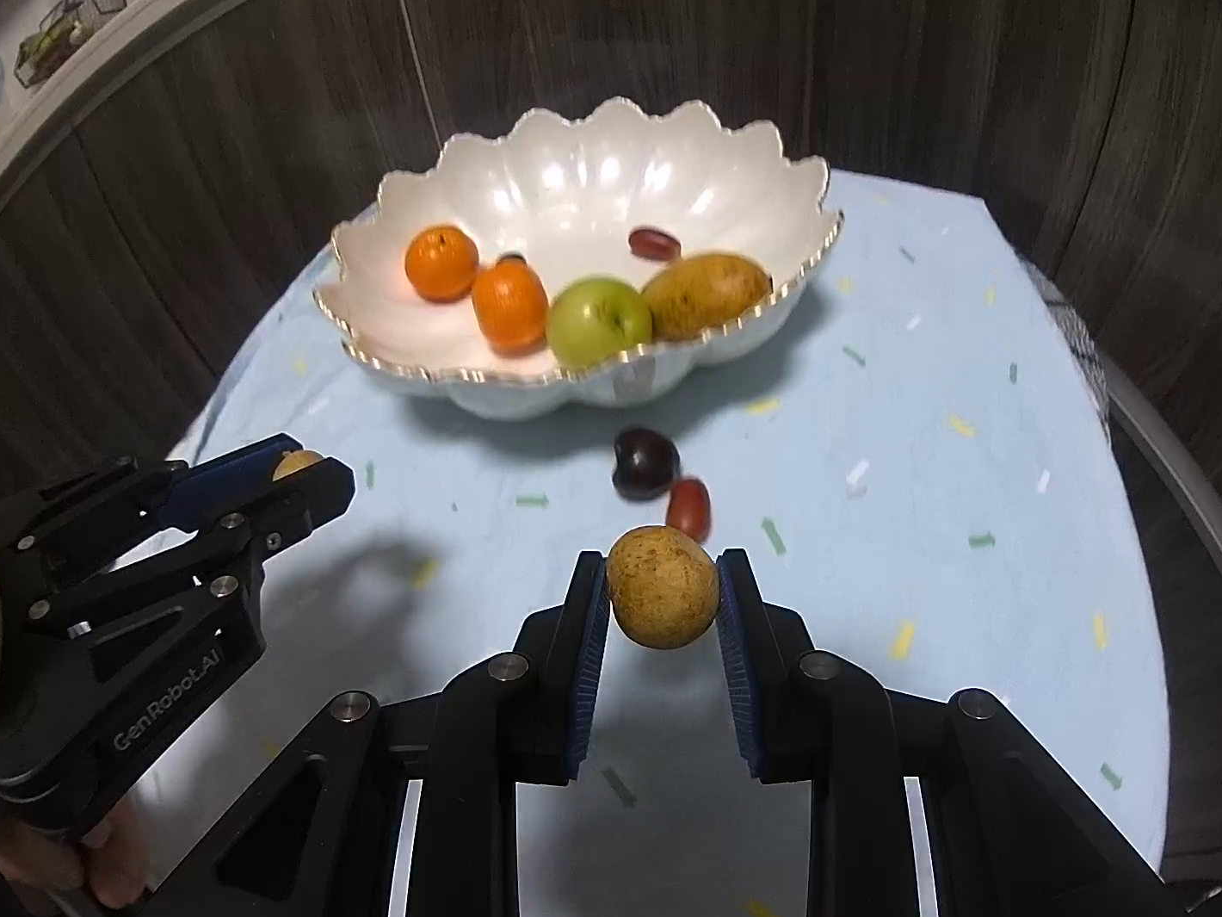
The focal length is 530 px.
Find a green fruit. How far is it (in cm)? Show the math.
Location: (597, 317)
Edges: (547, 339), (642, 298)
Span in the image = √((642 - 547)² + (339 - 298)²) = 103 px
Physical span ≈ 4.5 cm
Distance = focal length × physical span / span in the image = 530 × 4.5 / 103 = 23.2 cm
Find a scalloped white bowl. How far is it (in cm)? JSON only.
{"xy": [558, 193], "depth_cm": 34.7}
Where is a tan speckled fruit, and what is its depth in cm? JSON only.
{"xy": [663, 581], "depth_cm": 10.1}
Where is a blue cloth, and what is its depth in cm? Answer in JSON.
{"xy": [979, 554], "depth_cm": 18.2}
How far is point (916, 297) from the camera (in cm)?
28.2
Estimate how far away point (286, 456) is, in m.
0.141
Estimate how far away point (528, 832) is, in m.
0.134
